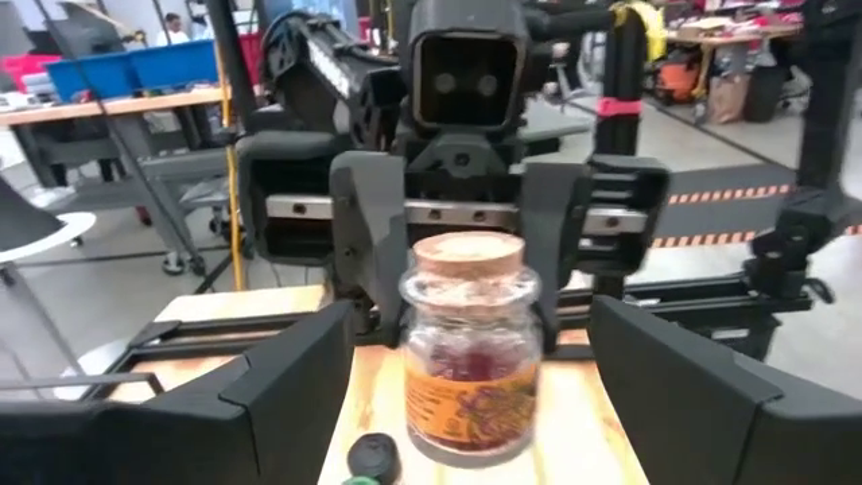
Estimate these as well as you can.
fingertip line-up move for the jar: left 0.1 in and down 0.3 in
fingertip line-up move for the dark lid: left 2.7 in and down 9.3 in
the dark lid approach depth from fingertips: 7.3 in
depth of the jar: 4.3 in
